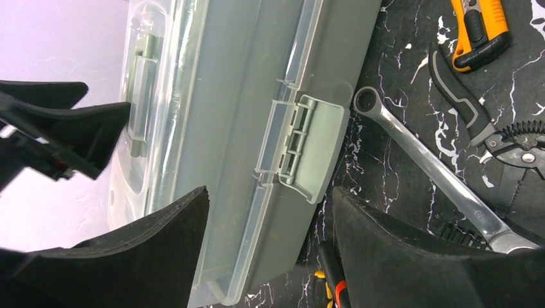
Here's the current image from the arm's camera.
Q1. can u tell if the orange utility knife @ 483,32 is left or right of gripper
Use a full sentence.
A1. Measured against the claw, the orange utility knife @ 483,32 lies right.

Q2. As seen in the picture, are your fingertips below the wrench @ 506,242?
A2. No.

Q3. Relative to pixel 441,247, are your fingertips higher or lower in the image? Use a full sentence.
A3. The fingertips are higher in the image.

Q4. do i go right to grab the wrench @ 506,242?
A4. yes

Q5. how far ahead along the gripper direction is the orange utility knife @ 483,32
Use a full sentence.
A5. Looking down the gripper's axis, the fingertips are behind the orange utility knife @ 483,32 by 138 mm.

